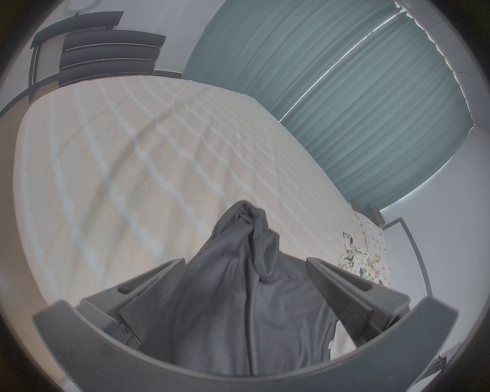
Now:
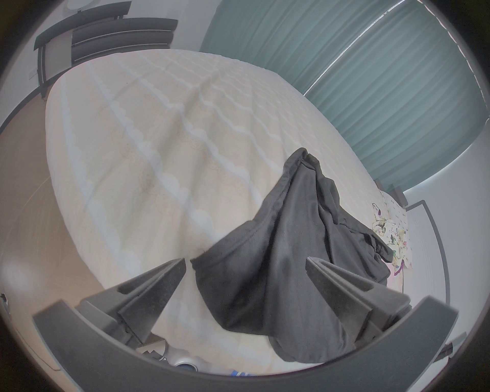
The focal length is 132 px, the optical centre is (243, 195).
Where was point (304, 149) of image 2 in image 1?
[244, 202]
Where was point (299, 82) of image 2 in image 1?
[276, 106]
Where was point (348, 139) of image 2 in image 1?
[323, 163]
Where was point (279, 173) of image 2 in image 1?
[206, 237]
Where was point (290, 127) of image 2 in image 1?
[242, 167]
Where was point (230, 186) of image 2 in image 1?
[142, 261]
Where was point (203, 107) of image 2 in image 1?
[135, 162]
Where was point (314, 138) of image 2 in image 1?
[273, 175]
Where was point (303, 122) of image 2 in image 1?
[264, 156]
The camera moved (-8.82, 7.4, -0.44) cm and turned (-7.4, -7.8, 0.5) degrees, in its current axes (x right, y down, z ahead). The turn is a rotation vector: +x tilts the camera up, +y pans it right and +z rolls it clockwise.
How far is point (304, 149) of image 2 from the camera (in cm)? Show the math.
In image 1: (244, 202)
Lens distortion: too large to triangulate
Estimated depth ≈ 25.9 cm
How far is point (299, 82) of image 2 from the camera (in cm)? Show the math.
In image 1: (276, 106)
Lens distortion: too large to triangulate
Estimated depth ≈ 107.2 cm
